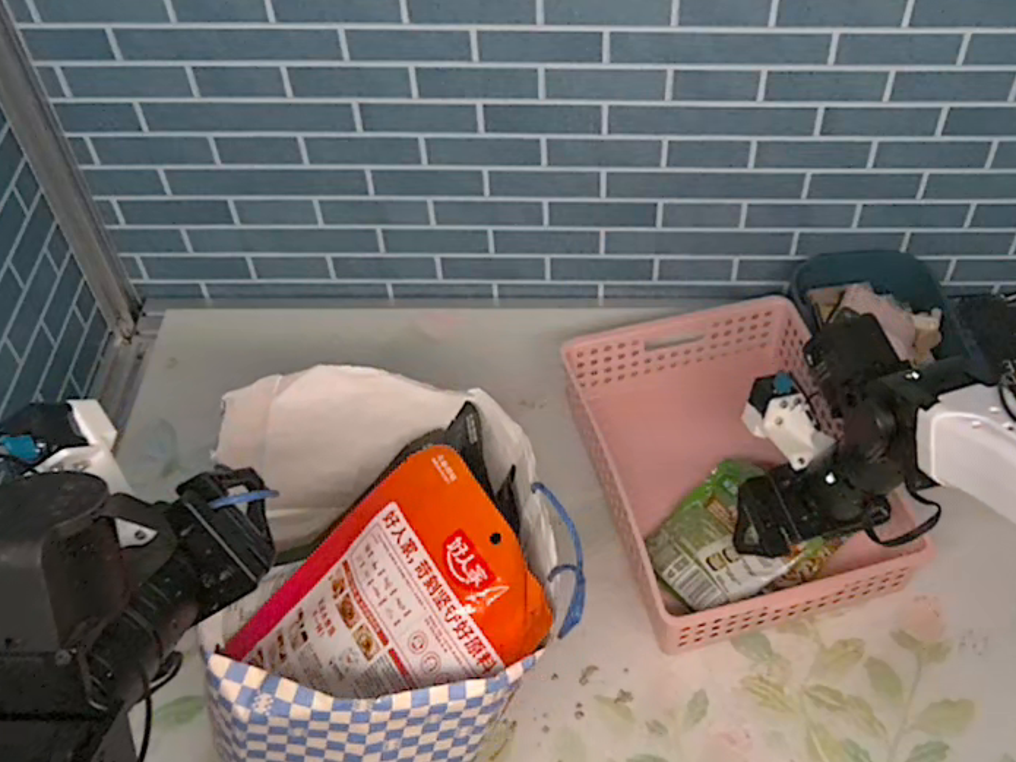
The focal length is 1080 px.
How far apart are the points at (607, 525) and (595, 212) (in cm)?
35.1
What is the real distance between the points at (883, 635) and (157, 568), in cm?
65.8
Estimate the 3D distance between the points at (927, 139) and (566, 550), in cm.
63.0
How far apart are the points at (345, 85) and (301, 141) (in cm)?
8.9
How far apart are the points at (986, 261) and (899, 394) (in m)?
0.594
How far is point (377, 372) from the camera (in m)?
0.806
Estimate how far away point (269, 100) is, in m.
1.068
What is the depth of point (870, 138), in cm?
110.5
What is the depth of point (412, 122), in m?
1.085
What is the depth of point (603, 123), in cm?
109.0
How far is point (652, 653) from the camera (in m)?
0.961
